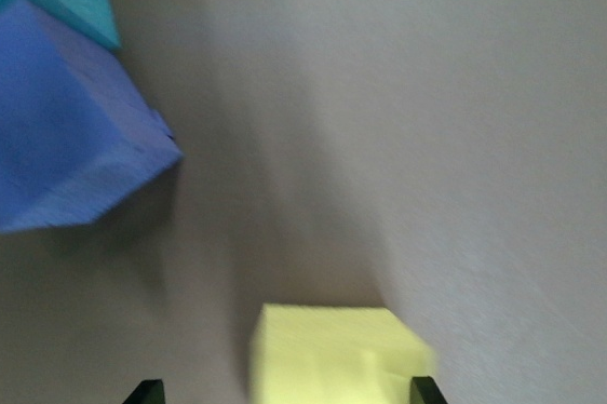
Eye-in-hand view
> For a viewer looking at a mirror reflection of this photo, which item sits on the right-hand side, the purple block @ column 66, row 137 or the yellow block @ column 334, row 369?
The purple block
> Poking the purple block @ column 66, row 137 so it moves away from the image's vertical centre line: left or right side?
Right
